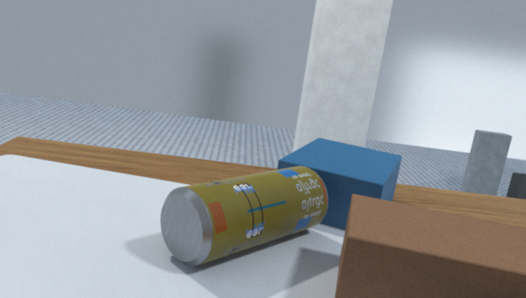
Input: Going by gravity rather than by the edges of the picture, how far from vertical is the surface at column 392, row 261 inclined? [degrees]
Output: 0
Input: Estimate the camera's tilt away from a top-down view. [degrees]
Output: 76
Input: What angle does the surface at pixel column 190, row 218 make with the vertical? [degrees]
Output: 0
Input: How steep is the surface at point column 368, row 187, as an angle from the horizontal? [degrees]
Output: 90
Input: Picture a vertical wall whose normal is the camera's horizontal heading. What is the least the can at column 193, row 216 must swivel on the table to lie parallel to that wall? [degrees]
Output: 47
